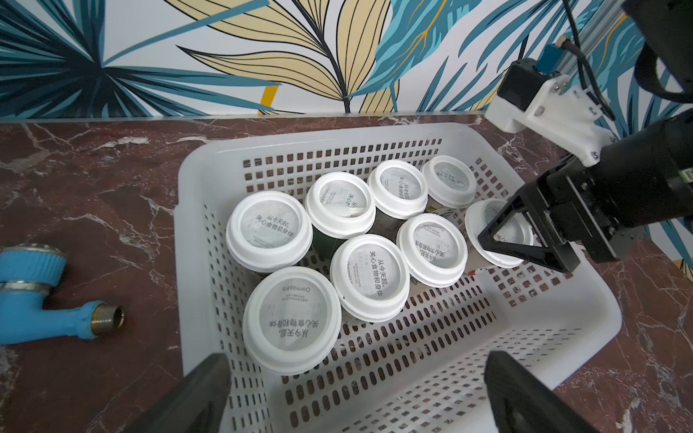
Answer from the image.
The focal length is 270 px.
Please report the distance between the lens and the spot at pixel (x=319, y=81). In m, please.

0.457 m or so.

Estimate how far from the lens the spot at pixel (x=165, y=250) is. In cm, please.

Approximately 29.0 cm.

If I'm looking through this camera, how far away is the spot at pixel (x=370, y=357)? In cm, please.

Close to 26.8 cm.

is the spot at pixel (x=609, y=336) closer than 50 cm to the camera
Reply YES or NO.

YES

